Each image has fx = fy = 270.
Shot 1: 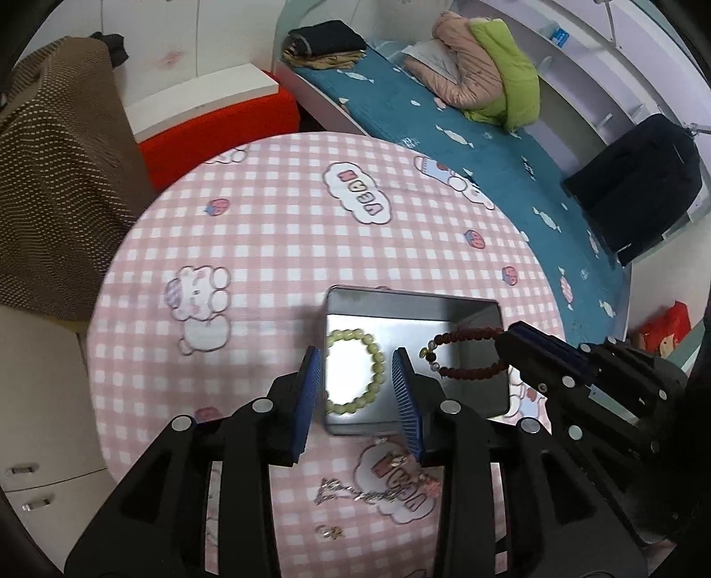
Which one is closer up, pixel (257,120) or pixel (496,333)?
pixel (496,333)

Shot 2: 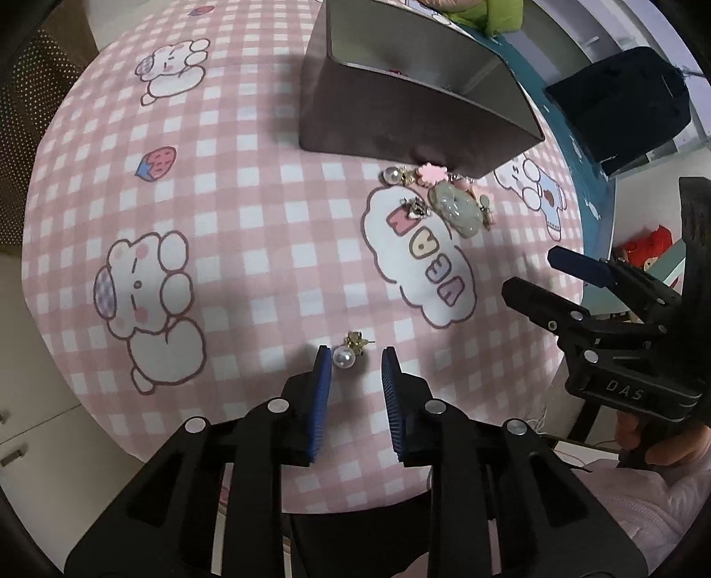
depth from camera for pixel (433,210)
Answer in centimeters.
16.6 cm

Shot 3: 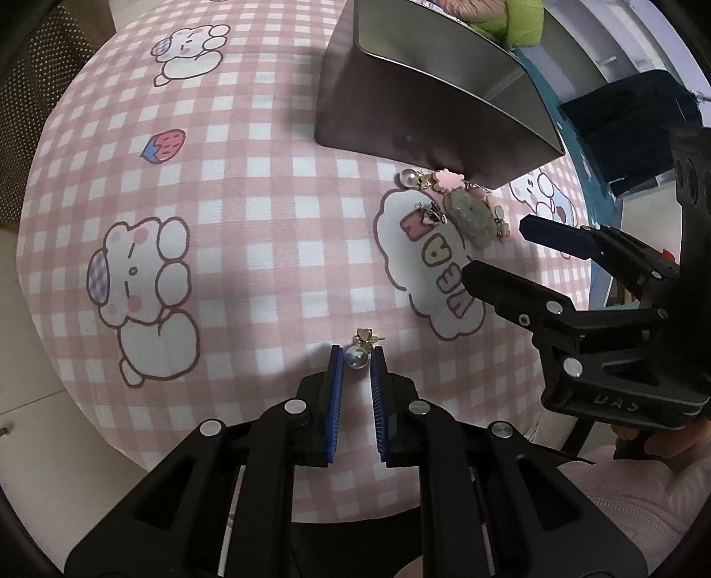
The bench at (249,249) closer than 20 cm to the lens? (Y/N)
Y

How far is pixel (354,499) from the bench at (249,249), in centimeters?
14.4 cm

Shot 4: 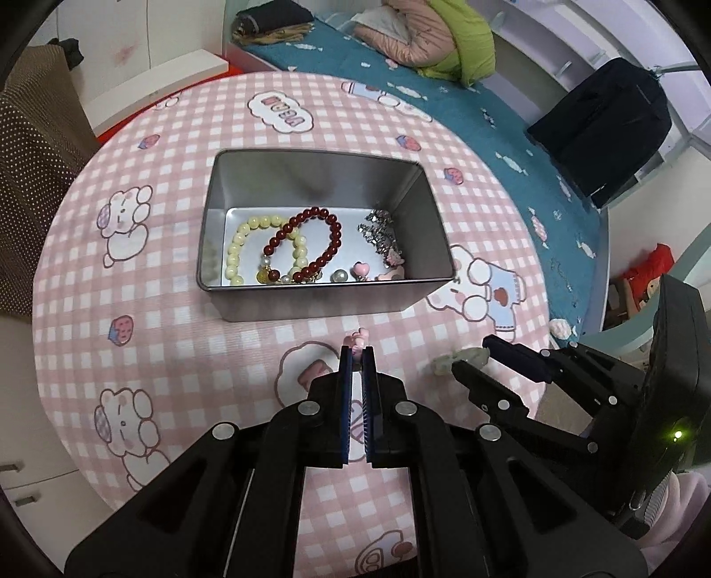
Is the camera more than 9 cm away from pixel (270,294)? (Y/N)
Y

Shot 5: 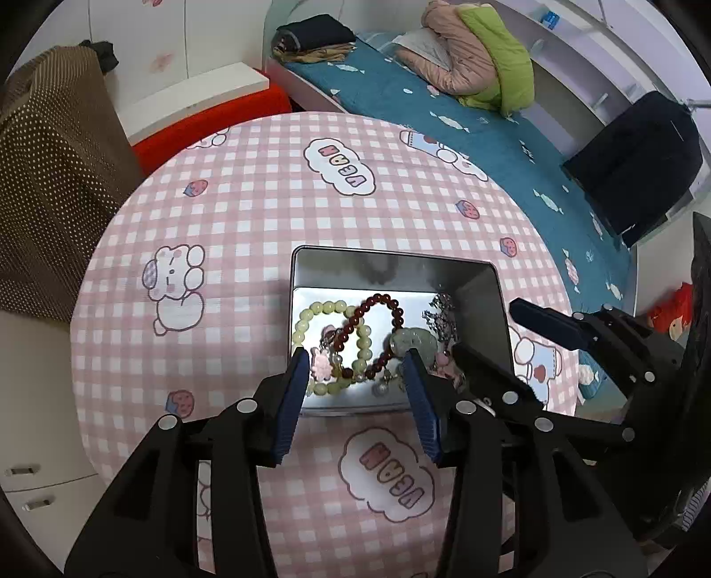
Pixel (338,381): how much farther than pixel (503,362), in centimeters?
2.6 cm

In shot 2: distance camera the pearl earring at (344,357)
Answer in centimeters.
13.6 cm

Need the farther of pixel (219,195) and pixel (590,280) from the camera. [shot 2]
pixel (590,280)

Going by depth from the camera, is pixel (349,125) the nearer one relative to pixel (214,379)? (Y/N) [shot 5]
N

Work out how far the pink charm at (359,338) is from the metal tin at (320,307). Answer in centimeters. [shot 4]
3.7 cm

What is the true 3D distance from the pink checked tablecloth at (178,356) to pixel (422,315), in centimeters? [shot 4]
18.8 cm

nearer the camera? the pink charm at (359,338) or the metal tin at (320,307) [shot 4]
the pink charm

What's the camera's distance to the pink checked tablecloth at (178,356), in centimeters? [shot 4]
15.4 cm

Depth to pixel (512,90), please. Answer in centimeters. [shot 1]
85.2 cm

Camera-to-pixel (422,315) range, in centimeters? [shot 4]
21.7 cm

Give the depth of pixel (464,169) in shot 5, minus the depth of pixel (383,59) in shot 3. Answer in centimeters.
24.9 cm

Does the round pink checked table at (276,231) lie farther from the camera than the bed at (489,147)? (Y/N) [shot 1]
N

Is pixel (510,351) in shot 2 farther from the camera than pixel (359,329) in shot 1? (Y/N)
N

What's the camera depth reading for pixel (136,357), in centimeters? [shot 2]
10.0 cm

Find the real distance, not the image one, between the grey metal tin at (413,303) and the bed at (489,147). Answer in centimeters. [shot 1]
112.2 cm

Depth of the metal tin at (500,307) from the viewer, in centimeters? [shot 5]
17.3 cm

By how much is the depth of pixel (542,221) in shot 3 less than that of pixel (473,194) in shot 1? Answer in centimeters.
20.8 cm

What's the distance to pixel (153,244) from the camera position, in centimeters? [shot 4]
17.2 cm

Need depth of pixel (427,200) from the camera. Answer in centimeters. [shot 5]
28.3 cm

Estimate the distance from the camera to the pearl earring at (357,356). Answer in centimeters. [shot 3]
12.6 cm

